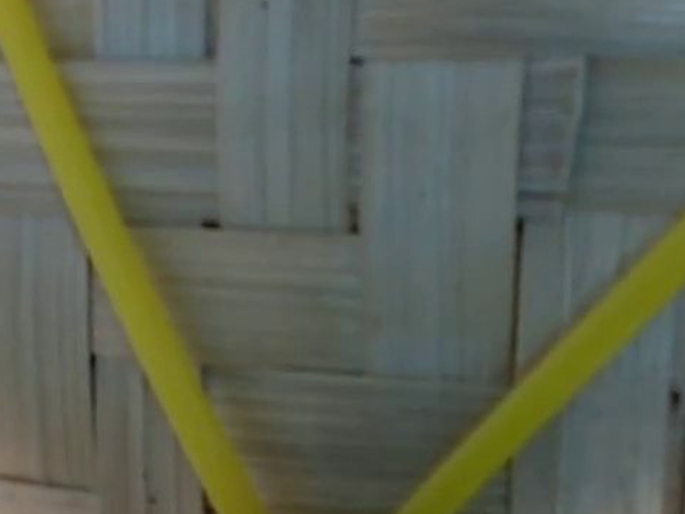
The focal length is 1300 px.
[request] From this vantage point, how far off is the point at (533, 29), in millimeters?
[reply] approx. 105 millimeters
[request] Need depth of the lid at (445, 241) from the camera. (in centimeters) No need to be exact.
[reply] approx. 11 centimeters
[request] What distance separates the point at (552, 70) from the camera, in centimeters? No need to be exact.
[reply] approx. 11 centimeters
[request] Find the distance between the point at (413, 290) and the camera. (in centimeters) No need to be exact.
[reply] approx. 11 centimeters
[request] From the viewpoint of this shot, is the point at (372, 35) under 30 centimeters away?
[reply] yes
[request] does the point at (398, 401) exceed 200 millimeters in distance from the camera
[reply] no
